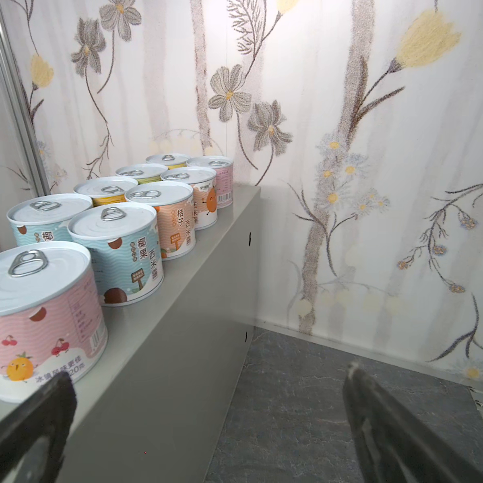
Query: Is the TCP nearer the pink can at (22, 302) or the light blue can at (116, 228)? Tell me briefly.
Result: The pink can — that one's closer.
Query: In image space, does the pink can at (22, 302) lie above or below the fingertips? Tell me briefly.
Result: The pink can at (22, 302) appears above the fingertips in the frame.
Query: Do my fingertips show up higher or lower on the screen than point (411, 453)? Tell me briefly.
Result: In the image, the fingertips appear higher than point (411, 453).
